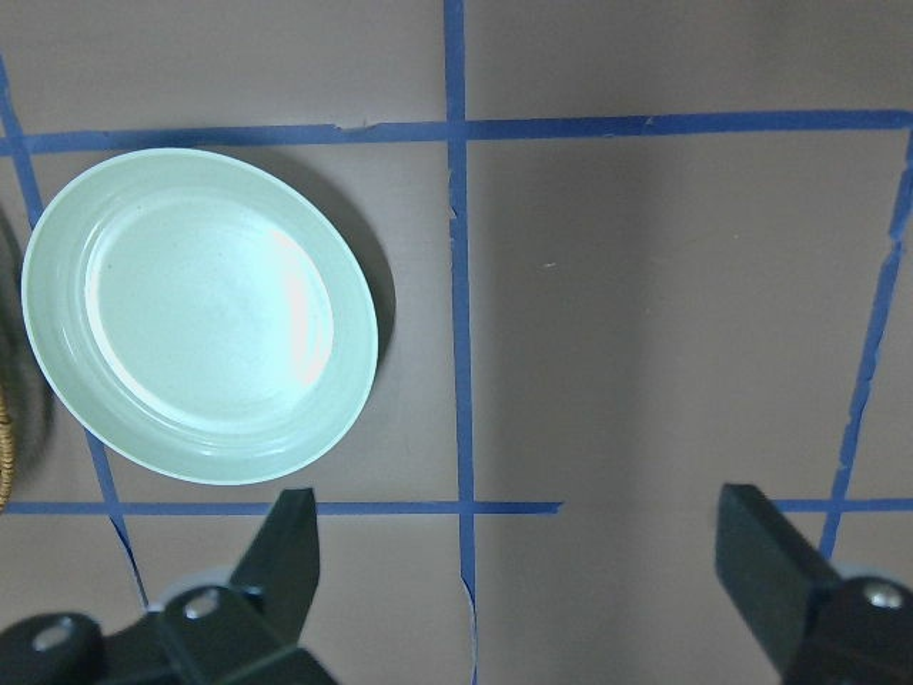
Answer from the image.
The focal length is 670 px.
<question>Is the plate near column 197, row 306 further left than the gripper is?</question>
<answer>yes</answer>
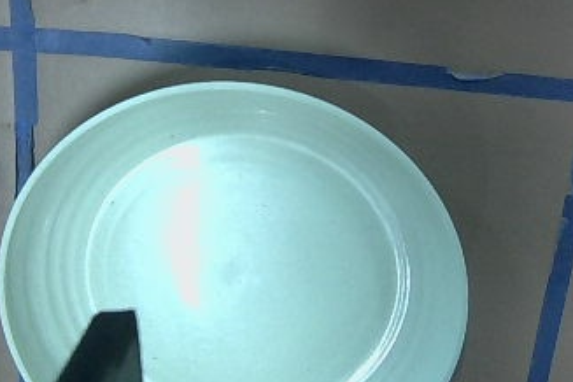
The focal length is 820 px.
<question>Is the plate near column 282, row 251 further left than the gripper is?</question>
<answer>yes</answer>
